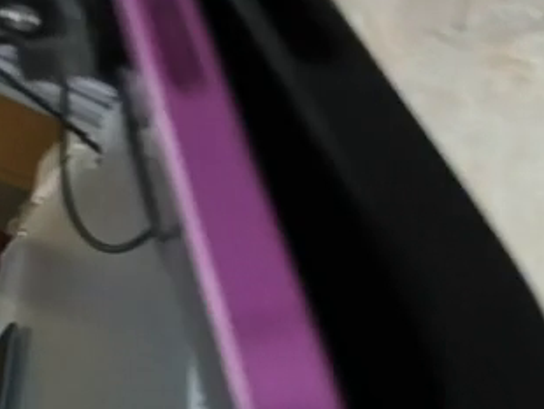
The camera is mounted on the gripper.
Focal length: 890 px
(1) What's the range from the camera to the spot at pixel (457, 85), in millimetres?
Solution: From the viewpoint of this photo, the spot at pixel (457, 85) is 402 millimetres away.
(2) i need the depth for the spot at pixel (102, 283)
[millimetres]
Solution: Measured from the camera, the spot at pixel (102, 283) is 685 millimetres away.
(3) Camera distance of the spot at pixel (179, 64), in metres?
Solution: The spot at pixel (179, 64) is at a depth of 0.084 metres.
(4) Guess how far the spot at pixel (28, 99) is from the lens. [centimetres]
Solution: The depth of the spot at pixel (28, 99) is 77.5 centimetres.
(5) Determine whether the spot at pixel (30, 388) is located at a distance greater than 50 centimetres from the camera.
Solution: yep
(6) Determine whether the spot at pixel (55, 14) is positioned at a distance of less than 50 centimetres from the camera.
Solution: yep
